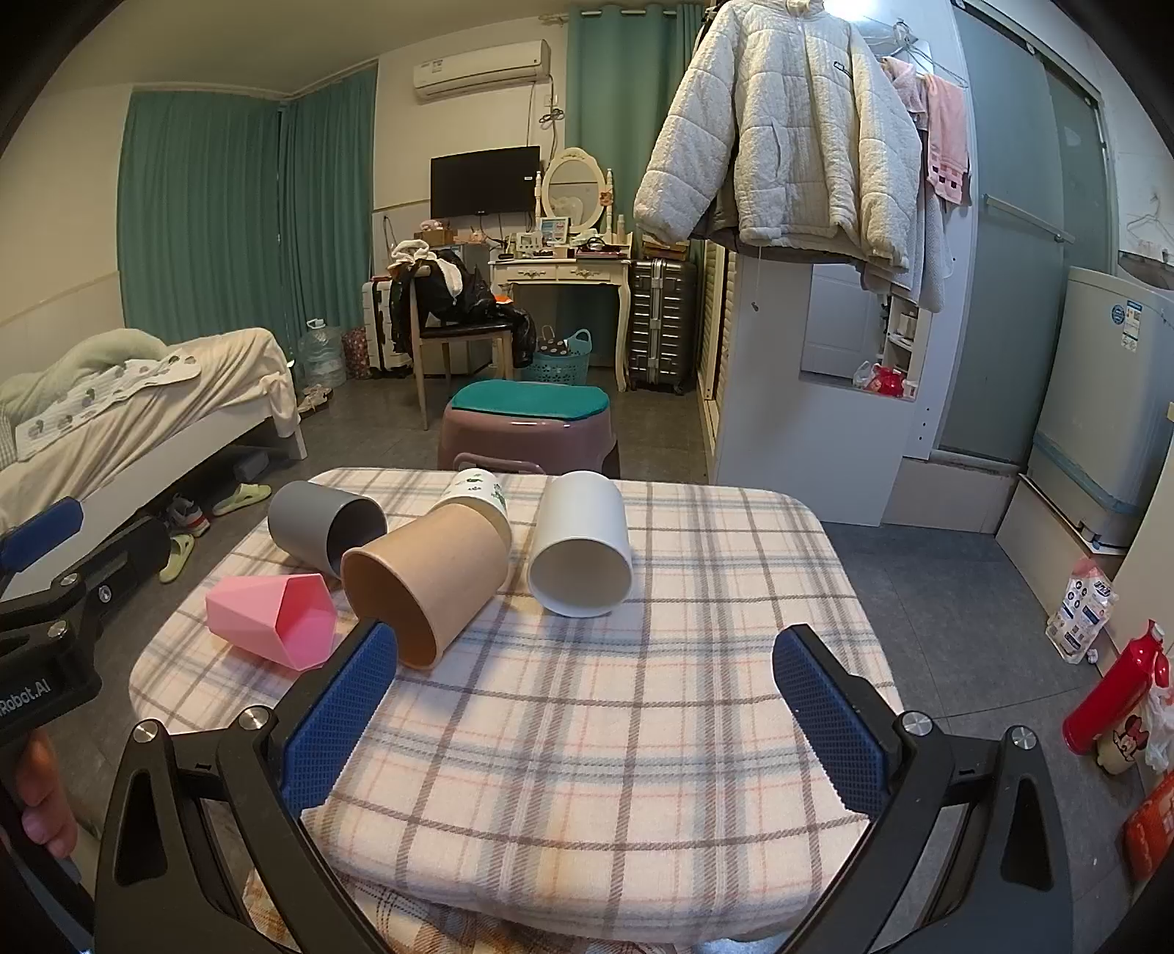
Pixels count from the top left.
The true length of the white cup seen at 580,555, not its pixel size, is 11.4 cm.
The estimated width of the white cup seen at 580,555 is 6.5 cm.
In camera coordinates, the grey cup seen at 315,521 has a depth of 30.9 cm.
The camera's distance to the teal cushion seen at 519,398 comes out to 86.5 cm.
